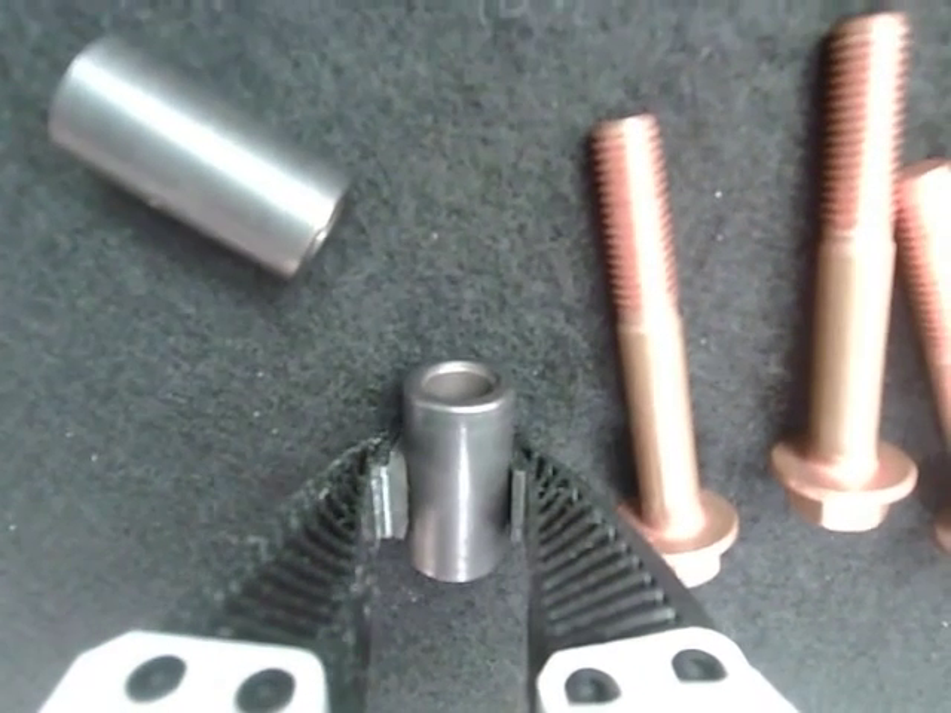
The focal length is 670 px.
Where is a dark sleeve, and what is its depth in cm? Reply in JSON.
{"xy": [458, 447], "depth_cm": 11.1}
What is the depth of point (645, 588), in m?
0.090
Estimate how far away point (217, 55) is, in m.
0.106
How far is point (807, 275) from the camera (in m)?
0.116
